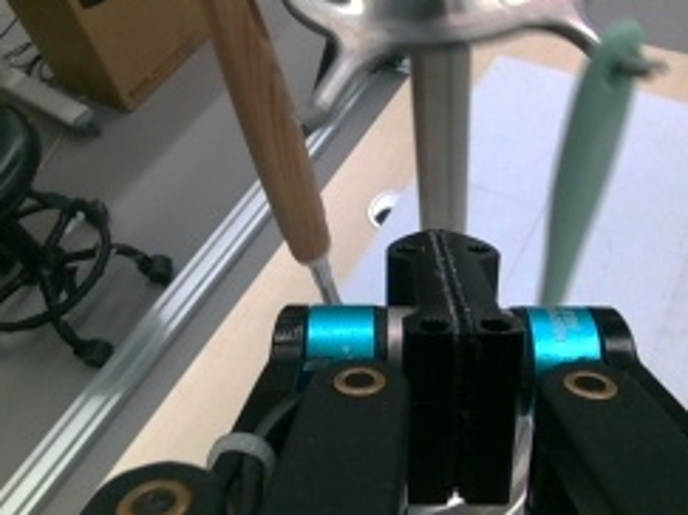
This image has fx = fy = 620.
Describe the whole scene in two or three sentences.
A black gripper with shiny blue parts is in the foreground, facing a metal stand from which a wooden-handled utensil and a green utensil hang. The stand is on a light wooden surface partly covered by a white sheet. To the left, beyond a metal rail, there is a grey floor with the base of a wheeled chair and a cardboard box.
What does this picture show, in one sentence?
A black robotic gripper points toward a metal stand with hanging utensils on a light wooden table.
What is the distance between the camera and point (128, 505)? (Unit: inches) No need to be exact.
2
By how much does the camera's distance to point (202, 179) exceed its distance to the pole at (437, 140)? (Unit: inches) No need to be exact.
53
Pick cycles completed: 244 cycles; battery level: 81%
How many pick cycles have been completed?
244 pick cycles have been completed.
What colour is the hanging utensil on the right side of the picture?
Pale green
